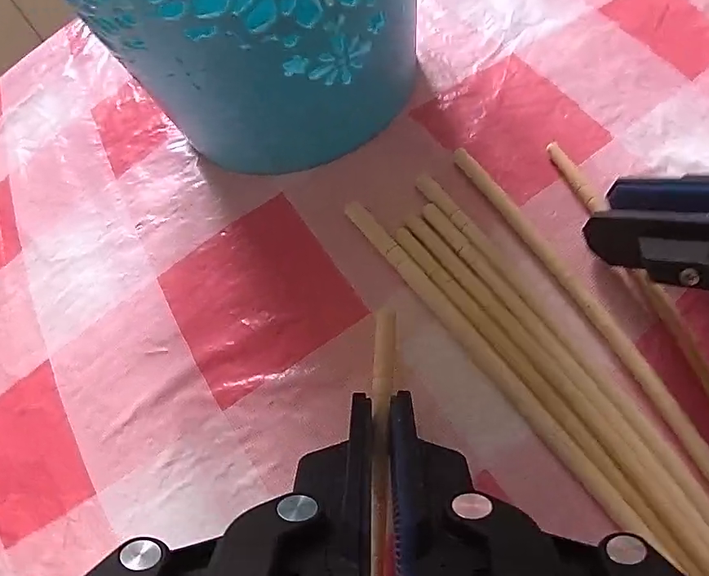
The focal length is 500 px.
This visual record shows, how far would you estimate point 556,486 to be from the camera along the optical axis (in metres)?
0.122

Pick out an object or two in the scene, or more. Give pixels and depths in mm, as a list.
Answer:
- single chopstick [385, 344]: 147 mm

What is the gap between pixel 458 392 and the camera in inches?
5.43

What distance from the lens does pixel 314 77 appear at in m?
0.137

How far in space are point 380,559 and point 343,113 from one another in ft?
0.444

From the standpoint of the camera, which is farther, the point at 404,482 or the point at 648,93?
the point at 648,93

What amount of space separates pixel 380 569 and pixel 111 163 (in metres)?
0.189

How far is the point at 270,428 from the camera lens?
0.143 metres

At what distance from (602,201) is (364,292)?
0.085 m

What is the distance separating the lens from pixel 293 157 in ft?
0.557

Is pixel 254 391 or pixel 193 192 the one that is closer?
pixel 254 391

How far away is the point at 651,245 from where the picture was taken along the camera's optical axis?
4.61 inches

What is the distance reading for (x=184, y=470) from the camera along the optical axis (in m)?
0.141

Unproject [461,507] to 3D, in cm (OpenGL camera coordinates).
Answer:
(1.8, -3.7, -7.8)

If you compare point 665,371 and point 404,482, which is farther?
point 665,371

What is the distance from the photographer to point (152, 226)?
0.180 metres

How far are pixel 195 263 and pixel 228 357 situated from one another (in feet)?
0.123

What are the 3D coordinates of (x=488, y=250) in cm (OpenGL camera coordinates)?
(4.2, 1.2, -15.3)
